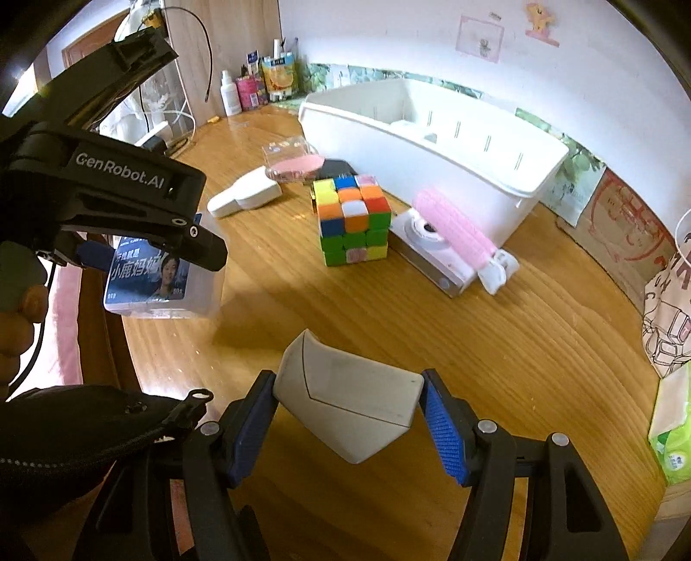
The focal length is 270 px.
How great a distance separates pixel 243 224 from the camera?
267mm

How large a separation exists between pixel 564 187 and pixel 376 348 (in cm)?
37.8

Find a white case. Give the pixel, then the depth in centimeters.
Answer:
(345, 401), 10.2 centimeters

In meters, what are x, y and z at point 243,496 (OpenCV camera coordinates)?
(-0.073, 0.132, 0.137)

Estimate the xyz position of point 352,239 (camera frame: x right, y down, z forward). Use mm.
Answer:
(2, -52, 206)

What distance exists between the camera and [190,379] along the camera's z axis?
0.595 ft

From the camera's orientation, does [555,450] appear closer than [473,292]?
Yes

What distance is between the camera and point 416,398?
99mm

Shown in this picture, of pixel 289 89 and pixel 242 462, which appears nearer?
pixel 242 462

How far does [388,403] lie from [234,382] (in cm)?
13.1

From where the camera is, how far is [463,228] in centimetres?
19.5

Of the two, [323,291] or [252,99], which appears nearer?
[323,291]

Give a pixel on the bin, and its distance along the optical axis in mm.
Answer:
[432,146], 188 mm

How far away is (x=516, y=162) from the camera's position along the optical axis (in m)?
0.313

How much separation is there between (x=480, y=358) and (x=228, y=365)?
7.64 inches

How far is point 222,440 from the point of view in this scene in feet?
0.222

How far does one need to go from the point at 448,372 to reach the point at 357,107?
1.336 ft

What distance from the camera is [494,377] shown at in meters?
0.177

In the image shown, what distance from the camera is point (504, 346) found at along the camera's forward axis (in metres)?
0.189
